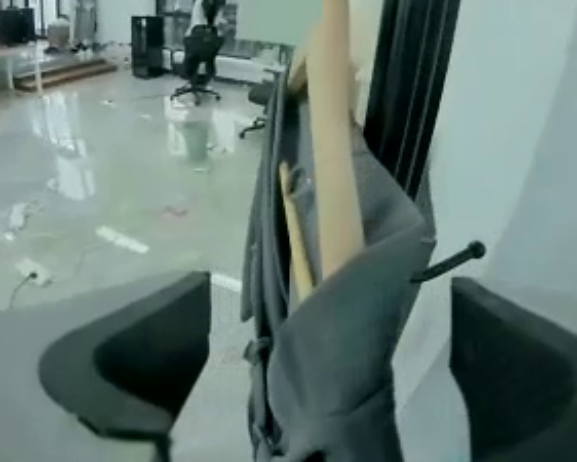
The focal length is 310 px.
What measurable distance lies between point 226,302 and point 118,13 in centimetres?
528.7

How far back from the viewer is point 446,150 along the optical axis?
83.4 centimetres

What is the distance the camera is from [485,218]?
48.7cm

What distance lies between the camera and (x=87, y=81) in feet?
12.691

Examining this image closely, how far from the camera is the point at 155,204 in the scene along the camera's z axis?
2.044 meters

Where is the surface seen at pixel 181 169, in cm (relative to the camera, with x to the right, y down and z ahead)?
(-85.3, -45.2, 240.7)

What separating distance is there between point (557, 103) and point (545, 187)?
10.5cm

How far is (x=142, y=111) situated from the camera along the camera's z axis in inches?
125.33

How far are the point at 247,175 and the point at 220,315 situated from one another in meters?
1.230

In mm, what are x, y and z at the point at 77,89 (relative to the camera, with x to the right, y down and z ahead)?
(-2965, -1693, 3558)

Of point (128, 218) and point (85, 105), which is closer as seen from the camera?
point (128, 218)

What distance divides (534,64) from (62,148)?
3.186 m

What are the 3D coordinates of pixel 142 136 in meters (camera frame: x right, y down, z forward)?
(-1.407, -0.817, 2.755)

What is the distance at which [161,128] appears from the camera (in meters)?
2.929

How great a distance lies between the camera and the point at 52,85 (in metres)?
3.589

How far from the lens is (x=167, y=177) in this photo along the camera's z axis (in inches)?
90.09

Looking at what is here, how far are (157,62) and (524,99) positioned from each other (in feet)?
16.821

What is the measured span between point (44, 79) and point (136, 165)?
2864 millimetres

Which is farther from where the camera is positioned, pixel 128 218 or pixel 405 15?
pixel 128 218

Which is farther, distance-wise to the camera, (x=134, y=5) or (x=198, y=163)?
(x=134, y=5)

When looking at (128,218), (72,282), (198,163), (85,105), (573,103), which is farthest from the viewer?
(85,105)

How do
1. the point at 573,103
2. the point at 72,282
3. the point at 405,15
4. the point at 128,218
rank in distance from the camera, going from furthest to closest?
the point at 128,218 > the point at 72,282 > the point at 573,103 > the point at 405,15

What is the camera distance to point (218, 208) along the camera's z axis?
6.841 ft
